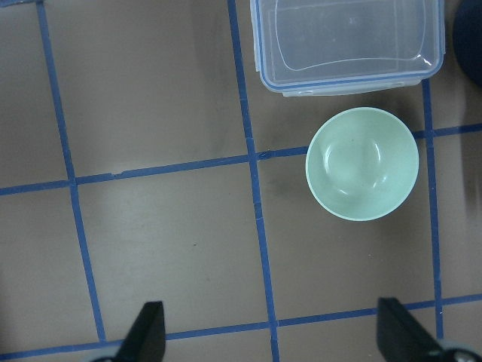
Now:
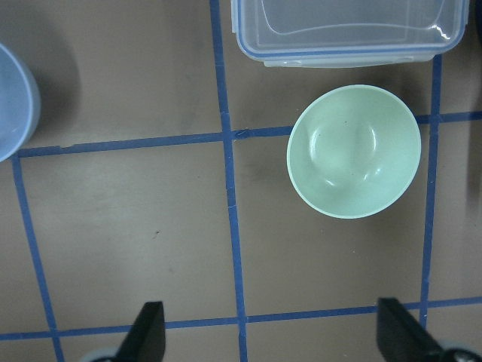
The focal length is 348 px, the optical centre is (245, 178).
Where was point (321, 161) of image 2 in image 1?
[334, 175]
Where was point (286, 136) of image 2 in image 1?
[303, 155]
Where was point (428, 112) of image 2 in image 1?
[423, 128]
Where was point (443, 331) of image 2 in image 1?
[460, 327]
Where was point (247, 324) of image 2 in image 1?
[278, 328]
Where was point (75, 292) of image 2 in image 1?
[122, 303]
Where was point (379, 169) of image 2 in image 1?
[385, 178]
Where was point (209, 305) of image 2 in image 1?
[242, 311]
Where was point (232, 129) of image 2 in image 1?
[256, 151]
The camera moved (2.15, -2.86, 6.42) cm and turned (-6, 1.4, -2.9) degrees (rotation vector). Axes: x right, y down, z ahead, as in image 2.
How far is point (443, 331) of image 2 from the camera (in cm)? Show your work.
In image 1: (460, 327)
Lens distortion: small
Without the rotation = (460, 327) rotated by (6, -1.4, 2.9) degrees = (434, 294)
Disparity in y = 294 - 331 = -37 px
Pixels from centre = 294 - 178 = 116 px
Depth = (focal length * move down - pixels from centre * move ahead) / disparity = (348 * (-2.86) - 116 * 6.42) / (-37) = (-995.28 - 744.72) / (-37) = -1740 / (-37) = 47.0 cm
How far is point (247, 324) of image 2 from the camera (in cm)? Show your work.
In image 1: (278, 328)
Lens distortion: small
Without the rotation = (278, 328) rotated by (6, -1.4, 2.9) degrees = (262, 287)
Disparity in y = 287 - 324 = -37 px
Pixels from centre = 287 - 178 = 109 px
Depth = (focal length * move down - pixels from centre * move ahead) / disparity = (348 * (-2.86) - 109 * 6.42) / (-37) = (-995.28 - 699.78) / (-37) = -1695.06 / (-37) = 45.8 cm
